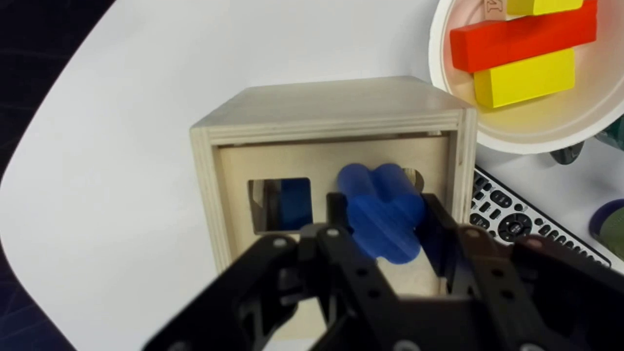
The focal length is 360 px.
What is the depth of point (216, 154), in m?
0.181
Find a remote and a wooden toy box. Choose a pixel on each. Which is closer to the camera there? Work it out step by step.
Remote: at (503, 213), depth ≈ 31.9 cm
Wooden toy box: at (289, 130), depth ≈ 17.0 cm
Compare the depths: 17.0 < 31.9
Answer: wooden toy box
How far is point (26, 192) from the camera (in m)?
0.348
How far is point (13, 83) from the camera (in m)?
1.031
